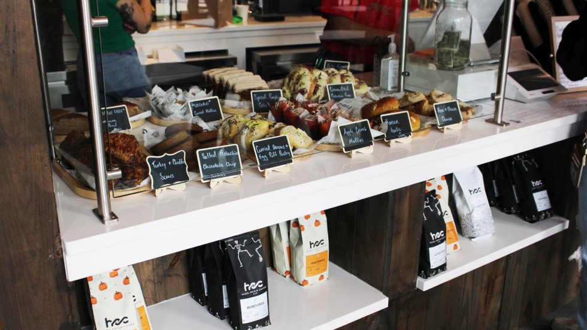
Query: distance camera the black coffee bag at (432, 238)
Result: About 2.52 meters.
Query: How far away does the spot at (327, 46) sit from the point where this was shot?
Result: About 2.89 meters.
Query: What margin of depth does the hand sanitizer bottle at (390, 69) have over the orange and white coffee bag at (309, 248)?
Result: About 0.47 meters.
Query: Calculate the distance from the orange and white coffee bag at (309, 248) to the sign reading salted pistachio chocolate chip at (219, 162).
Result: About 0.46 meters.
Query: How far off is the sign reading salted pistachio chocolate chip at (219, 162) from whoever took this picture?
Result: About 2.09 meters.
